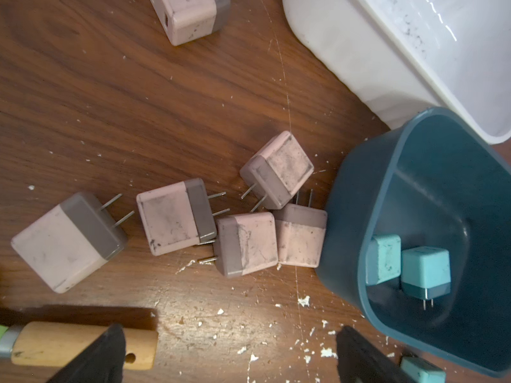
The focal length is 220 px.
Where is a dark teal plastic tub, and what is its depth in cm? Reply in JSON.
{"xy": [424, 184], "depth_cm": 23.7}
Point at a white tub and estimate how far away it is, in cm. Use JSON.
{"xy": [417, 55], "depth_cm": 14.7}
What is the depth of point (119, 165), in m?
0.15
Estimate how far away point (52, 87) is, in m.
0.14
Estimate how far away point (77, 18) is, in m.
0.14
